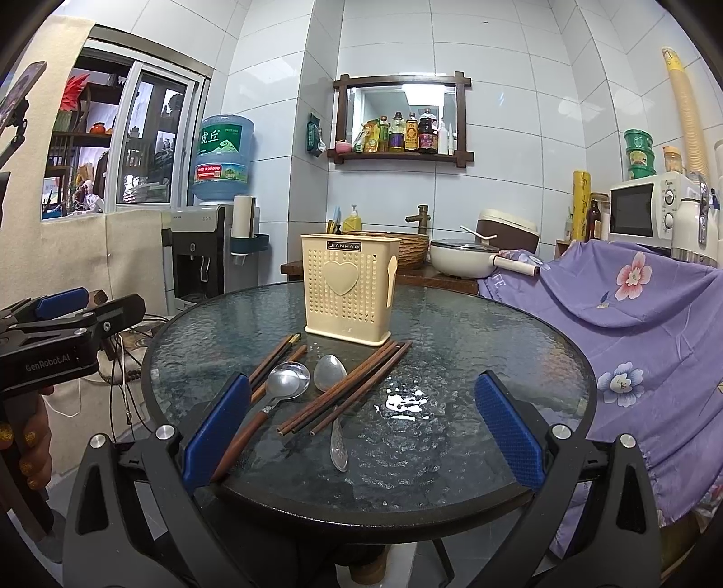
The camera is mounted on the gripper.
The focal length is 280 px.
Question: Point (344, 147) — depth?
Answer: 1.34m

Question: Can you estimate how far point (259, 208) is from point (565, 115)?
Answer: 1.76m

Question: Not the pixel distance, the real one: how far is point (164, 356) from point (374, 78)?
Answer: 1.64m

